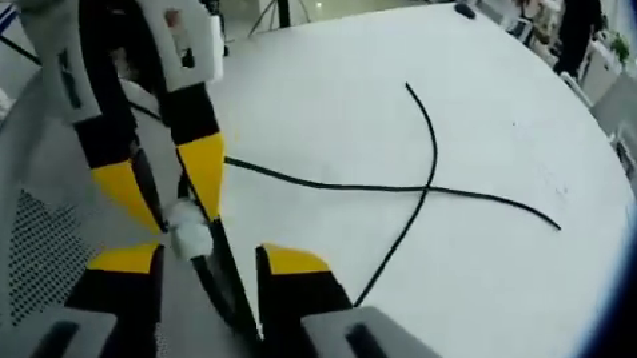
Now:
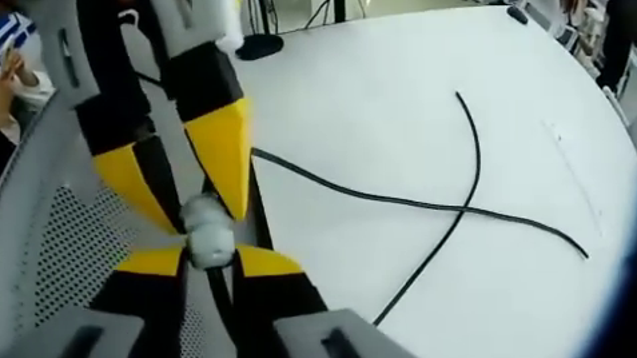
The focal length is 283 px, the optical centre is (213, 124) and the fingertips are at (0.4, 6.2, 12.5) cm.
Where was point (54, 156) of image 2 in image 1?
[15, 166]
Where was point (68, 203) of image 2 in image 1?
[32, 209]
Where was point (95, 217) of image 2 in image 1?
[58, 220]
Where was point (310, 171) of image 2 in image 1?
[269, 169]
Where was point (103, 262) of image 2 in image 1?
[68, 263]
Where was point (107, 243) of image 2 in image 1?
[72, 245]
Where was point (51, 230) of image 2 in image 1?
[18, 235]
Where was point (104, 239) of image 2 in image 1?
[66, 242]
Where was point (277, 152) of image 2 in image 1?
[236, 156]
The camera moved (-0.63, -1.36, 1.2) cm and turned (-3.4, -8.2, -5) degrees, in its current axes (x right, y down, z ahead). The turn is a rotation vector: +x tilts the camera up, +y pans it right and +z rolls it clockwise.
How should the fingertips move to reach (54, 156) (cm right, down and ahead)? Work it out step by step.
Same point in image 1: (15, 166)
Lens distortion: large, but it mostly cancels out here
Without the rotation = (15, 166) rotated by (3.4, 8.2, 5) degrees = (69, 132)
Parallax in y = 132 - 156 = -24 px
Pixels from centre = 132 - 124 = 8 px
Depth = (focal length × move down - pixels from centre × move ahead) / parallax = (283 × (-1.36) - 8 × 1.2) / (-24) = (-384.88 - 9.6) / (-24) = -394.48 / (-24) = 16.4 cm
Right of the camera ≈ -10.4 cm
Down from the camera ≈ 2.2 cm
From the fingertips = (right, down, depth) - fingertips = (-10.4, 2.2, 16.4) - (0.4, 6.2, 12.5) = (-10.8, -4.0, 3.9) cm
If I closed now, would that point be between the fingertips? no
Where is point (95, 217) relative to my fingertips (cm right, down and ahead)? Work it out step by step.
Same point in image 1: (58, 220)
Lens distortion: too large to triangulate
Depth ≈ 17.1 cm
Right of the camera ≈ -7.9 cm
Down from the camera ≈ 6.2 cm
From the fingertips = (right, down, depth) - fingertips = (-7.9, 6.2, 17.1) - (0.4, 6.2, 12.5) = (-8.3, 0.0, 4.6) cm
If I closed now, would that point be between the fingertips? no
